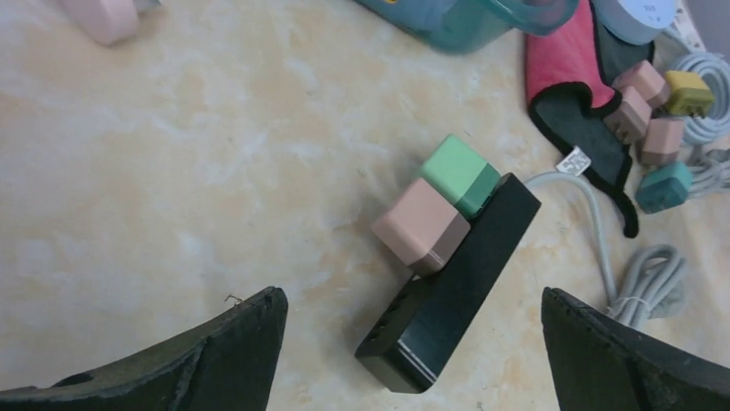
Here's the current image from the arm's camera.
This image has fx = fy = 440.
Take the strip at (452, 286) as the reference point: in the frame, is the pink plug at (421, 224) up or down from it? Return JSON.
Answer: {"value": "up"}
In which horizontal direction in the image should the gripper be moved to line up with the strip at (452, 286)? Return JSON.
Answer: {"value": "right"}
